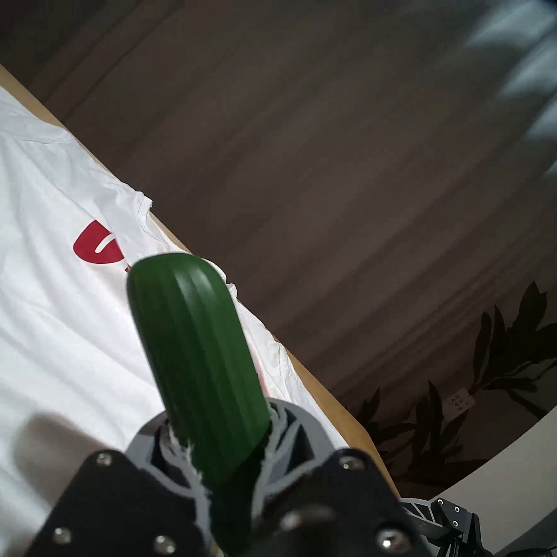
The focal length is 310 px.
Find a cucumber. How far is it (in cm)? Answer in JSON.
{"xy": [200, 351], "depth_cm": 8.2}
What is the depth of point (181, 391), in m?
0.086
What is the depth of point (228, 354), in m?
0.084
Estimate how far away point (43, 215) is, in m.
0.217
